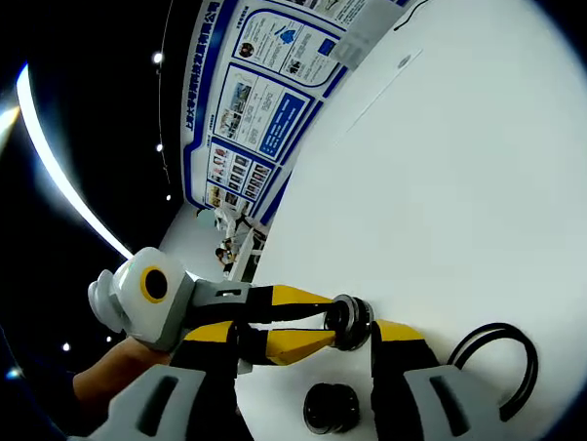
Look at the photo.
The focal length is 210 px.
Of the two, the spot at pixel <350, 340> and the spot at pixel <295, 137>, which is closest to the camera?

The spot at pixel <350, 340>.

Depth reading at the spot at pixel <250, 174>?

320 cm.

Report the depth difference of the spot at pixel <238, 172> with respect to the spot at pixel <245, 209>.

-83 cm.

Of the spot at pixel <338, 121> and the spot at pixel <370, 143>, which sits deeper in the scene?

The spot at pixel <338, 121>.

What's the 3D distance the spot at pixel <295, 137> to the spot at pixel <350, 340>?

260 cm.

